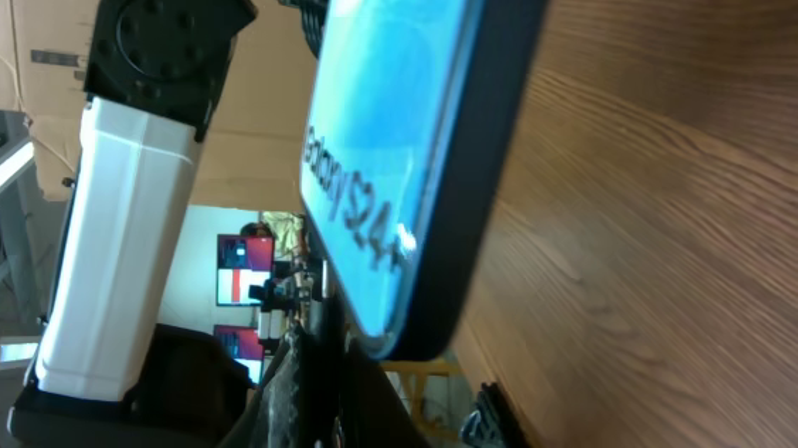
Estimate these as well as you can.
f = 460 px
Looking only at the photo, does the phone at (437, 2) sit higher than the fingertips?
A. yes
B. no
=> A.
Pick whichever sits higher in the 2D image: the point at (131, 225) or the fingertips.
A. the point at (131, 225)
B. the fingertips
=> A.
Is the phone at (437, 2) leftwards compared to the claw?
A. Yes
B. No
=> B.
